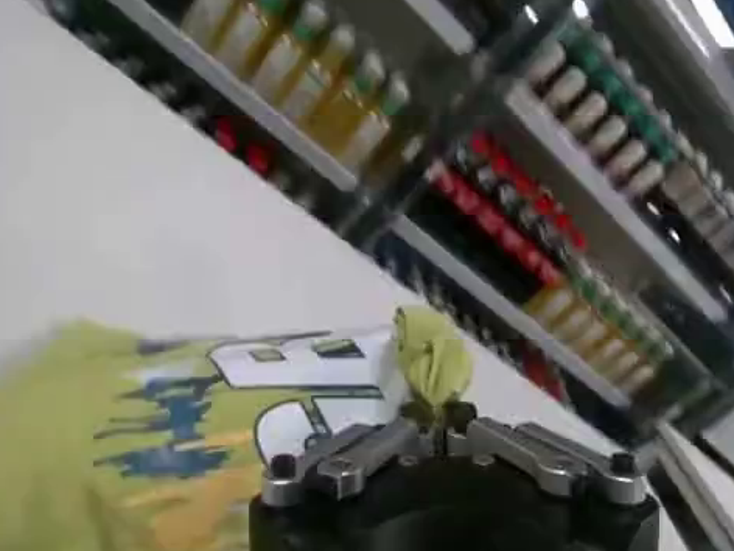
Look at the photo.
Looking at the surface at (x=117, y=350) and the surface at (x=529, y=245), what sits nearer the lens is the surface at (x=117, y=350).
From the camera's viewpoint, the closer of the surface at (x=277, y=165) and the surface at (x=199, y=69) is the surface at (x=199, y=69).
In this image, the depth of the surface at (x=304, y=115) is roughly 41.1 inches.
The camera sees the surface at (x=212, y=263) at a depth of 15.2 inches.
